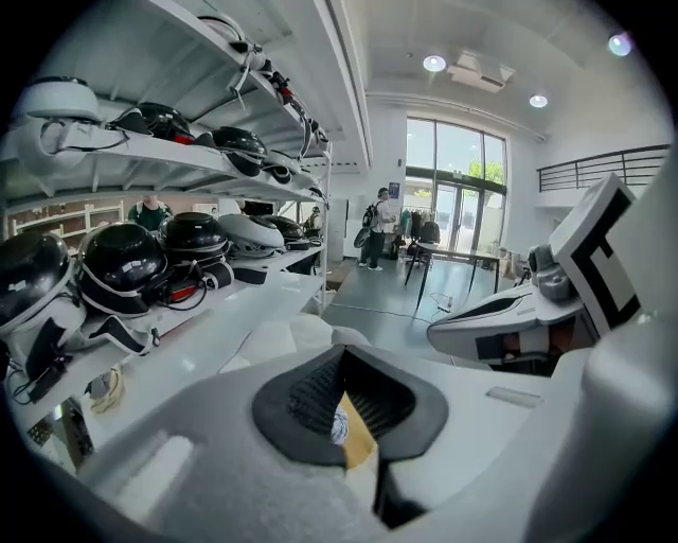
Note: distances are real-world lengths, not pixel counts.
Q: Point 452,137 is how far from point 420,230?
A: Somewhere around 3.23 m.
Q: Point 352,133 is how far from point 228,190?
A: Somewhere around 2.10 m.
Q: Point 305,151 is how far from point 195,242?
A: Somewhere around 0.74 m.
